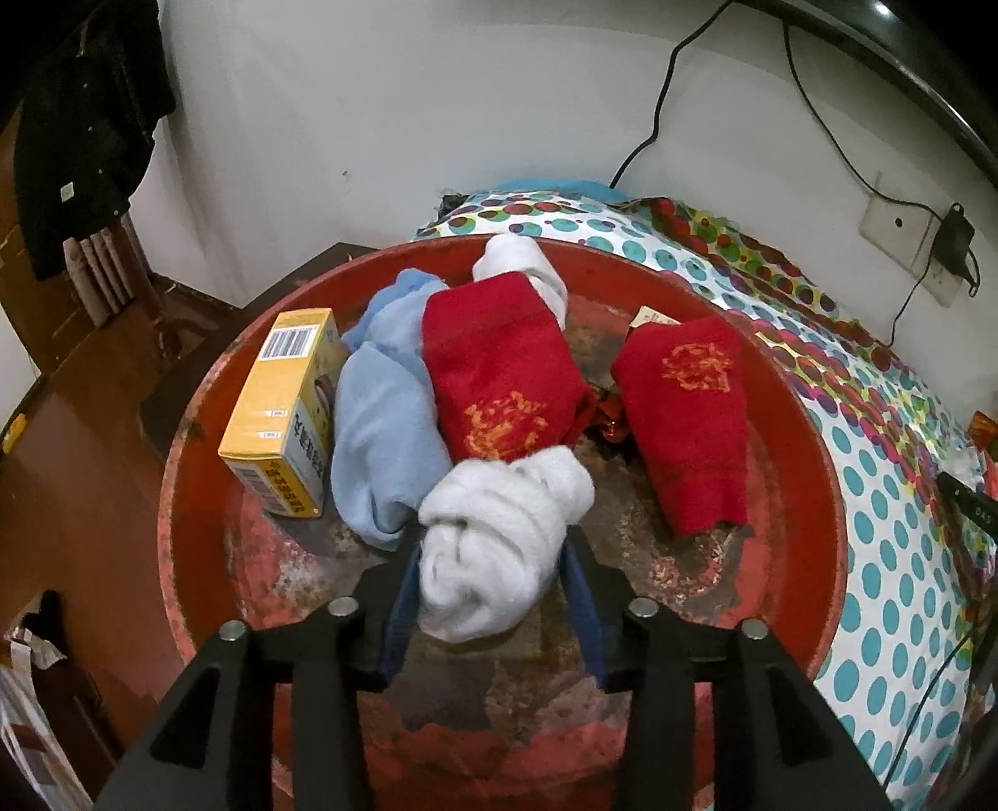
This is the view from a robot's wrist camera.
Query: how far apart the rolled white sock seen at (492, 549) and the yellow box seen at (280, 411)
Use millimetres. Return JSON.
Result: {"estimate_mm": 93}
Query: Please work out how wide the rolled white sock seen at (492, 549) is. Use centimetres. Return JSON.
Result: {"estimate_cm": 4.1}
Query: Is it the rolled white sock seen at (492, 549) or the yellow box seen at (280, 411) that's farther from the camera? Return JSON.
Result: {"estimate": "yellow box"}
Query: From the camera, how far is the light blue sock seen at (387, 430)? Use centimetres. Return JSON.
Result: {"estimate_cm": 12.5}
